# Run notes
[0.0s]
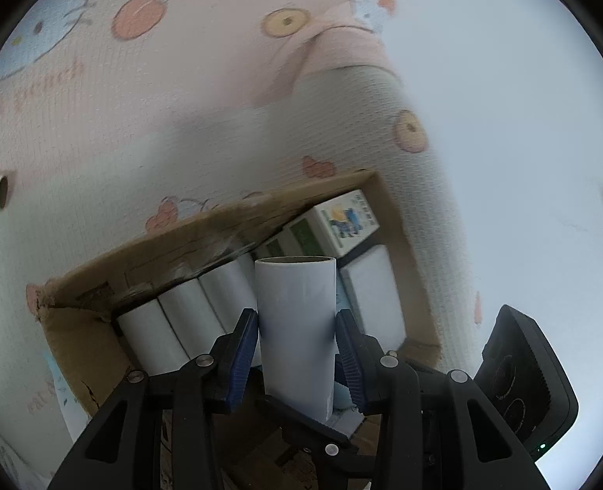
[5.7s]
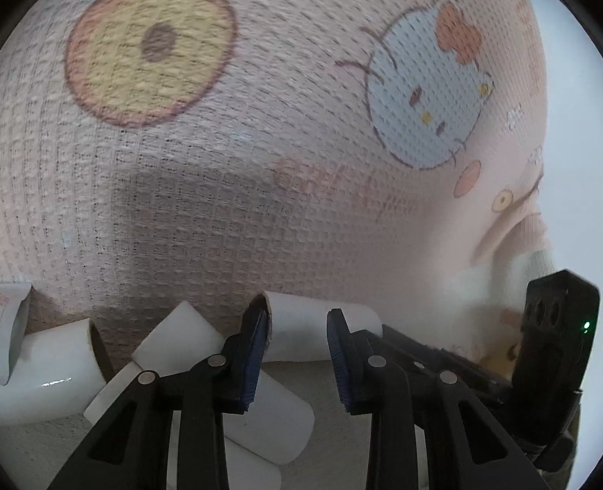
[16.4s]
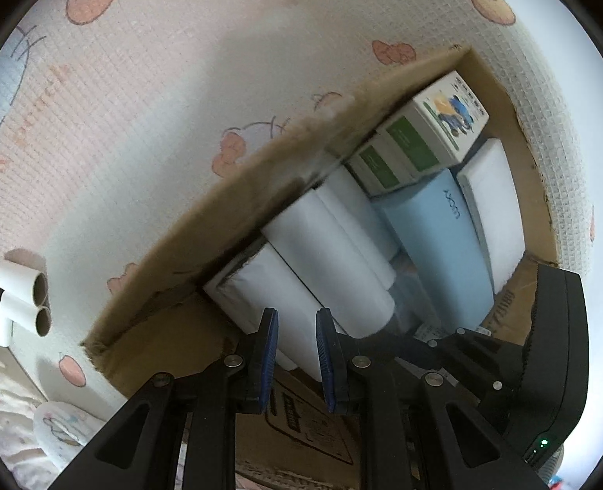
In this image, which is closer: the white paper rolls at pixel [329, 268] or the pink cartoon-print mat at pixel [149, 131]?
The white paper rolls
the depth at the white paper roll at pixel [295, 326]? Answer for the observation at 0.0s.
Approximately 11.0cm
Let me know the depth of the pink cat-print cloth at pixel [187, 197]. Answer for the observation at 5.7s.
Approximately 9.9cm
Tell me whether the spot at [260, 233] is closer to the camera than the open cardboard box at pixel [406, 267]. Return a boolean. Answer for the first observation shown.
True
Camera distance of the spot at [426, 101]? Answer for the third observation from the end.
Approximately 27.8cm
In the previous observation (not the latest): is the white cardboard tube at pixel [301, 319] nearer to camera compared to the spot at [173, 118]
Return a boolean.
False
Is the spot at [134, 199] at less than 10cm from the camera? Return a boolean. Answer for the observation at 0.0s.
False
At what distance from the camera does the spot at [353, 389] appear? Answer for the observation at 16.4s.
Approximately 6.7cm
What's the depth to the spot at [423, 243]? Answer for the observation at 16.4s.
Approximately 16.7cm
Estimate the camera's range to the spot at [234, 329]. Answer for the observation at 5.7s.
Approximately 15.7cm
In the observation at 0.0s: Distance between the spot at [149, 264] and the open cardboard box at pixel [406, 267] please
Approximately 26.2cm
